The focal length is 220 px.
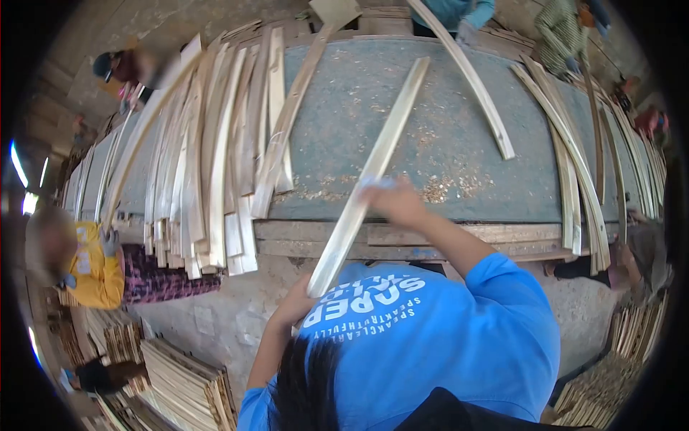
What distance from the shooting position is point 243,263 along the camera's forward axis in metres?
0.62

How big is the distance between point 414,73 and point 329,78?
12.37 inches

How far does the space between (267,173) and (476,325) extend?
2.097ft

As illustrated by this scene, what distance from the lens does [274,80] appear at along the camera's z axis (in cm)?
74.0

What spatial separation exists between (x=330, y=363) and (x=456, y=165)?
0.62 metres

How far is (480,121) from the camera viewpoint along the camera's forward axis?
2.029 feet

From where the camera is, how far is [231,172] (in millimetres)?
643

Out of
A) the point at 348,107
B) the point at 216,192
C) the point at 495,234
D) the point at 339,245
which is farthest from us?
the point at 348,107

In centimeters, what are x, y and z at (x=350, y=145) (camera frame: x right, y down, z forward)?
(2.2, -21.2, 65.4)

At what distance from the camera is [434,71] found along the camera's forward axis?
2.221 feet

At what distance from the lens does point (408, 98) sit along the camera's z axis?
578mm

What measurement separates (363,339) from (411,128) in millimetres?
615

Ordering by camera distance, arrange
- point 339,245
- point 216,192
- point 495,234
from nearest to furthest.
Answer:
point 339,245, point 495,234, point 216,192

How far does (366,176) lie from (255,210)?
347mm

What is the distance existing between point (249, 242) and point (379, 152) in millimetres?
456

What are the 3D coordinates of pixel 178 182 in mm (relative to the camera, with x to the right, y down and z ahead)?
(-590, -115, 618)

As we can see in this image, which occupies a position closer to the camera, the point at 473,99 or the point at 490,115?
the point at 490,115

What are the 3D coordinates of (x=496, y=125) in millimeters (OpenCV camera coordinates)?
(504, -295, 556)

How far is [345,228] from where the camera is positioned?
0.48 metres

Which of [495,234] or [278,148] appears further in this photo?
[278,148]

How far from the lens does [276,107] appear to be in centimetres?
70.5

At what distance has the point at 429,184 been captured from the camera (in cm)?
60.0

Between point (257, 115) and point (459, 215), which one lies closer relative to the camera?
point (459, 215)
